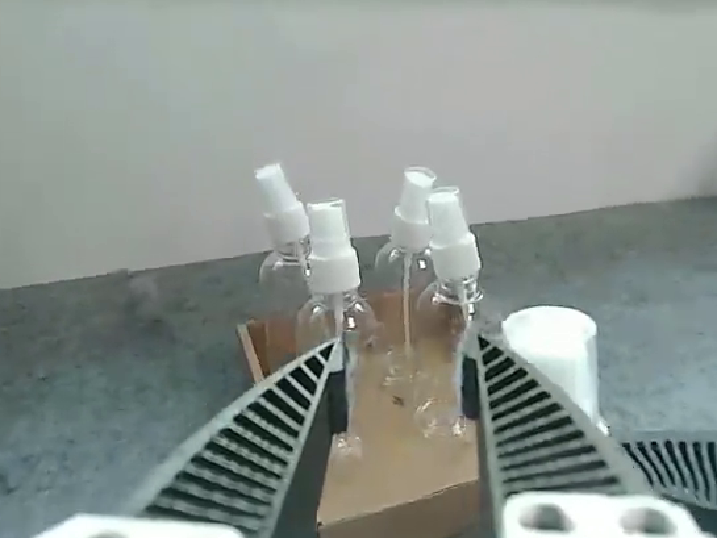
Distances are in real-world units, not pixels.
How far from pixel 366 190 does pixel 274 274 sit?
214 millimetres

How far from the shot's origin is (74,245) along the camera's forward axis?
1.541 ft

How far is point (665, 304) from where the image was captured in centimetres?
46.4

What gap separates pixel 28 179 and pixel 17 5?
4.67 inches

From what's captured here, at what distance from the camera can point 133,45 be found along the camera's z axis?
0.41 metres

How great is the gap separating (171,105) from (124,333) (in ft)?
0.55

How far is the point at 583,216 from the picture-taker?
601 mm

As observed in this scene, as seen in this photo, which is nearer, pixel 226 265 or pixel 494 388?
pixel 494 388

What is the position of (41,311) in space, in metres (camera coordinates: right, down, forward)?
(-0.231, 0.031, 0.444)

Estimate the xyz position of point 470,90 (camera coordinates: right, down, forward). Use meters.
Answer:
(0.095, -0.152, 0.501)

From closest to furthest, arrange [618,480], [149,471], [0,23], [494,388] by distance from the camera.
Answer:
[618,480]
[494,388]
[149,471]
[0,23]

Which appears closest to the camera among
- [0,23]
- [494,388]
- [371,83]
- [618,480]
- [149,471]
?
[618,480]

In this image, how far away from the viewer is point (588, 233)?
1.865 ft

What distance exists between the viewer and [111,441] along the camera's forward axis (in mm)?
341

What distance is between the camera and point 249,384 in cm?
38.0

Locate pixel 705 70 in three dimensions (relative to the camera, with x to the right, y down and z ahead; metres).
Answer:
(0.337, -0.193, 0.564)

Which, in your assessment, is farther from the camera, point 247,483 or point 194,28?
point 194,28

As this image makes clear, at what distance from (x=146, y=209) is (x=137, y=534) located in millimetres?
428

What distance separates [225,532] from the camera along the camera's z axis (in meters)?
0.08

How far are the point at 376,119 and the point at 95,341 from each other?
0.891ft

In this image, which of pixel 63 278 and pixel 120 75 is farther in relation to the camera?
pixel 63 278

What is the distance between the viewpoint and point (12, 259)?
18.17 inches

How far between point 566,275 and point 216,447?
45.1cm
